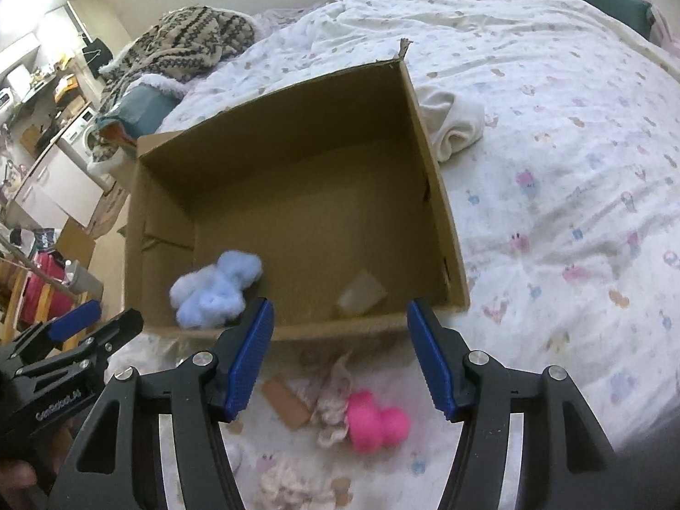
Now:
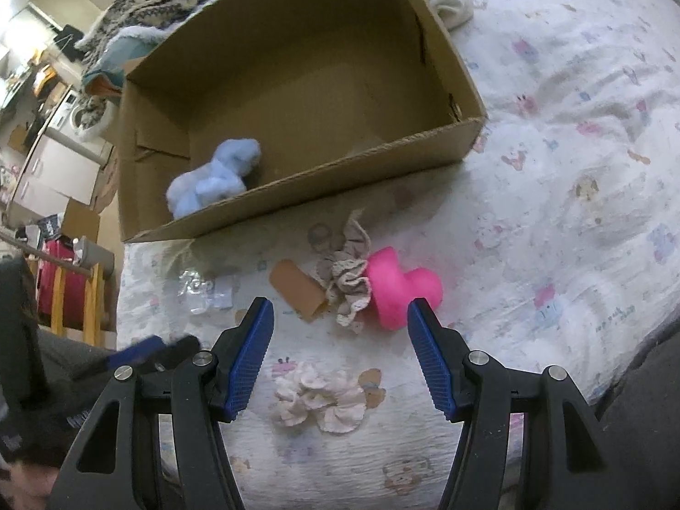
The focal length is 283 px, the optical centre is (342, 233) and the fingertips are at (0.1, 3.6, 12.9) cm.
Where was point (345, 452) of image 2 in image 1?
out of view
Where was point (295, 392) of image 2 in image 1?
[277, 488]
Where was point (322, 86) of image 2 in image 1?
[327, 211]
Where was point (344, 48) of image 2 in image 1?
[352, 172]
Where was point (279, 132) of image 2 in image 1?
[282, 251]
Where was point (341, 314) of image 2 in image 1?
[321, 436]
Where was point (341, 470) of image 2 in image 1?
out of view
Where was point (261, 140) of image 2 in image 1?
[264, 258]
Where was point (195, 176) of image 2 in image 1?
[199, 282]
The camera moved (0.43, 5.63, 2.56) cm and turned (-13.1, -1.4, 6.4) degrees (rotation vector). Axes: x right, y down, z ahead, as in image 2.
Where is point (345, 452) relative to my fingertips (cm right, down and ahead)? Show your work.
In image 1: out of view, so can't triangulate
Depth ≈ 13.2 cm
Right of the camera ≈ 0.2 cm
Down from the camera ≈ 13.2 cm
From the fingertips = (right, down, depth) - fingertips = (0.2, 13.2, 13.2) - (0.1, 3.6, 12.9) = (0.1, 9.6, 0.3) cm
Between the fingers? no
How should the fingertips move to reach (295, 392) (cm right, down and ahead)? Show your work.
In image 1: (277, 488)
Lens distortion: too large to triangulate
Depth ≈ 15.2 cm
Right of the camera ≈ -2.9 cm
Down from the camera ≈ 9.8 cm
From the fingertips = (right, down, depth) - fingertips = (-2.9, 9.8, 15.2) - (0.1, 3.6, 12.9) = (-3.0, 6.2, 2.3) cm
Between the fingers? no
